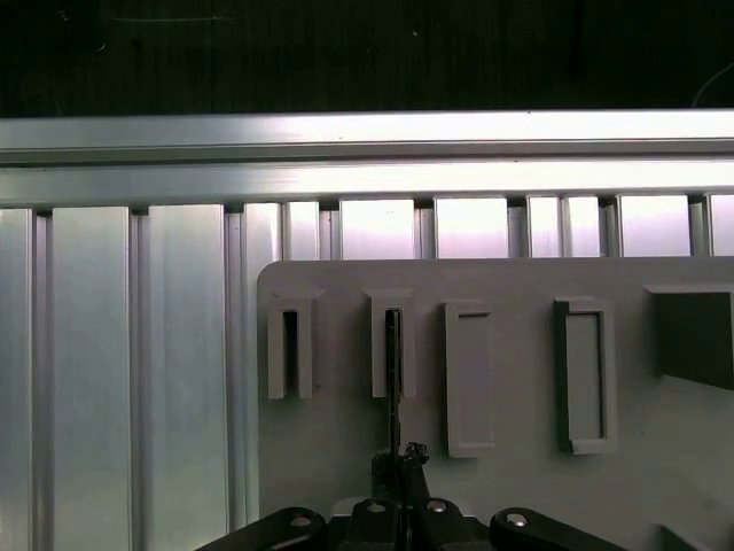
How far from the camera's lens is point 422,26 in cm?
102.2

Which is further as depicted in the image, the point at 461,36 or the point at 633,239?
the point at 461,36

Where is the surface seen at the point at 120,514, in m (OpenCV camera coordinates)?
(-0.099, 0.095, 0.183)

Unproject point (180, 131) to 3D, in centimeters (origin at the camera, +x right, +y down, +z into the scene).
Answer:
(-7.6, -6.2, 18.7)

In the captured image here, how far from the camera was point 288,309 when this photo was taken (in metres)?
0.159

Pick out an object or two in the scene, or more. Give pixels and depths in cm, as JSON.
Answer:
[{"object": "grey tray", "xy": [517, 366], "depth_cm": 18.3}, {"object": "ribbed aluminium table", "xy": [126, 378], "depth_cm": 18.4}]

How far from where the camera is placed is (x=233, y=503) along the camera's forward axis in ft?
0.604

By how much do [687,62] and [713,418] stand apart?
119.8cm

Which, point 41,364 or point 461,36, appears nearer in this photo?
point 41,364

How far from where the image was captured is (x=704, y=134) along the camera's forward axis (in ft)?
0.636

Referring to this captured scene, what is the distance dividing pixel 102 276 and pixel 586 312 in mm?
194

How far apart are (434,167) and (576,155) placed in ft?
0.203

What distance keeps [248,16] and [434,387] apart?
107.6 centimetres

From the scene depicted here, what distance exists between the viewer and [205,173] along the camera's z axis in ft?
0.618

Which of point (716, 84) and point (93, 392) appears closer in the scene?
point (93, 392)

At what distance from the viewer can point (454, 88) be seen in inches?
40.03

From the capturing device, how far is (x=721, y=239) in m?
0.193

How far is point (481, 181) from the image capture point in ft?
0.628
